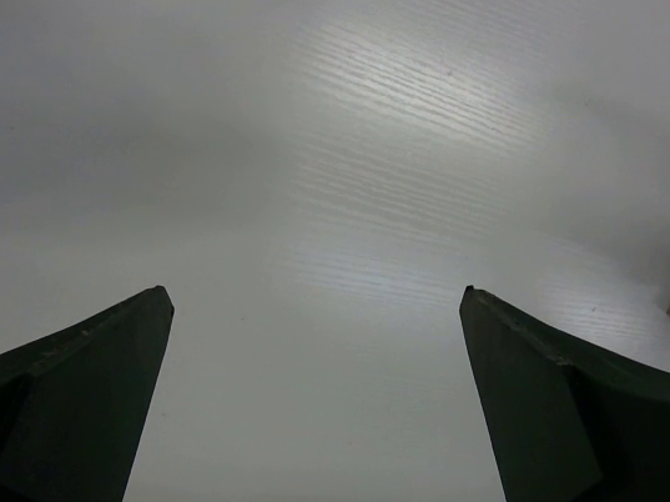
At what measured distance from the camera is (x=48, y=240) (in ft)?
0.841

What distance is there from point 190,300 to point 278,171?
0.093 metres

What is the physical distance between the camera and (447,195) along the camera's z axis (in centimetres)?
29.7

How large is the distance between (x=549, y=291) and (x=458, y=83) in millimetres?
168

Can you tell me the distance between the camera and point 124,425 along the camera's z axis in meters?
0.117

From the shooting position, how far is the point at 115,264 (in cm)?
27.0

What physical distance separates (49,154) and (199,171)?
7.2 centimetres

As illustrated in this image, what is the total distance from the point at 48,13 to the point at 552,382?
247 mm

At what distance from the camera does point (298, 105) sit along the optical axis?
0.255 meters

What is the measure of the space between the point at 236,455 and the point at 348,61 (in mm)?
272

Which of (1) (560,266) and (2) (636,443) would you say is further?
(1) (560,266)

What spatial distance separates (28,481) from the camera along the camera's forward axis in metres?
0.081

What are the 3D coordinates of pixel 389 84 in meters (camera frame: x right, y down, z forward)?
(0.030, -0.090, 0.260)

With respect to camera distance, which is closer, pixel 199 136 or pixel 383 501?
pixel 199 136

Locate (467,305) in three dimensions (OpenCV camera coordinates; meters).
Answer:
(0.038, 0.016, 0.142)

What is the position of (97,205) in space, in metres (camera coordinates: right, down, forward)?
(-0.124, -0.024, 0.254)

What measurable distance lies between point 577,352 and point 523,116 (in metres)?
0.228

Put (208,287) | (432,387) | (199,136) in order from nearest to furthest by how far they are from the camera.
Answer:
(199,136) < (208,287) < (432,387)

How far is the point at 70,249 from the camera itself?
261 millimetres

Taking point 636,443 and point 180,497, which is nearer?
point 636,443

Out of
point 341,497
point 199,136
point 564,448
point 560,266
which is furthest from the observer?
point 341,497

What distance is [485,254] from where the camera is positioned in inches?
12.67

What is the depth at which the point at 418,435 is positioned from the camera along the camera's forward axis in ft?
1.247
